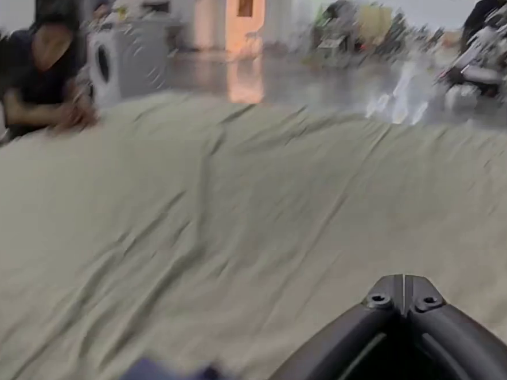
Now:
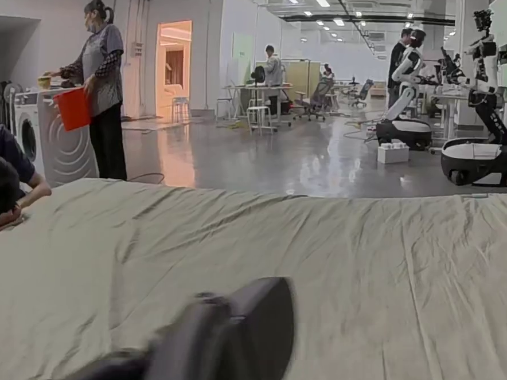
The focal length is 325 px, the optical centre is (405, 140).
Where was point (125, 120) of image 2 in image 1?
[196, 50]
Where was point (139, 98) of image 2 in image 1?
[210, 31]
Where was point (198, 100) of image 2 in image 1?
[270, 34]
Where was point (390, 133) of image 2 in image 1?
[459, 80]
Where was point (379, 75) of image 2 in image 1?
[452, 24]
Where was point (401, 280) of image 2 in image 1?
[472, 189]
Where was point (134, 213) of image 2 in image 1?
[218, 119]
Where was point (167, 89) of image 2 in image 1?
[239, 23]
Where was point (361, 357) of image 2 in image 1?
[435, 242]
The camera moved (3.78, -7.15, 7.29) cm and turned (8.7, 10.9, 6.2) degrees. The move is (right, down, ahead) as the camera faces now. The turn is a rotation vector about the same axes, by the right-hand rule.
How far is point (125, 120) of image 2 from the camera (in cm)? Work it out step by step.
In image 1: (196, 50)
Lens distortion: too large to triangulate
Depth ~ 538.8 cm
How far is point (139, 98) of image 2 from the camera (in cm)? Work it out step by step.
In image 1: (210, 31)
Lens distortion: too large to triangulate
Depth ~ 582.6 cm
